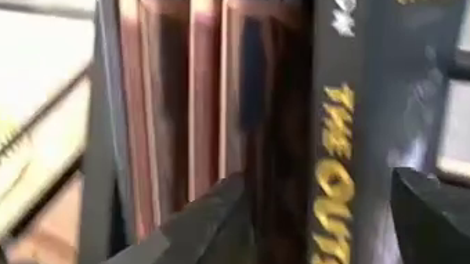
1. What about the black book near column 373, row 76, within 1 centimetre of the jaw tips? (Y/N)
N.
